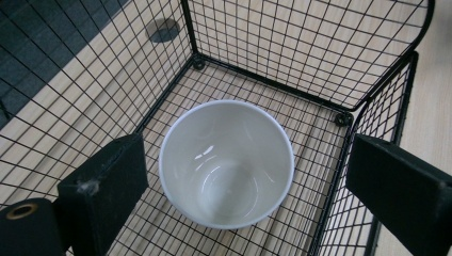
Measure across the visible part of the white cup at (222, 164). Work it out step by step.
Physical span ≈ 7.2 cm
Opposite edges: (159, 164), (293, 164)
Span in pixels = 293 - 159 = 134 px
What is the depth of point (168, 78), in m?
0.290
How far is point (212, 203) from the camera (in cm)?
22.0
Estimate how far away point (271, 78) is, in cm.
28.6
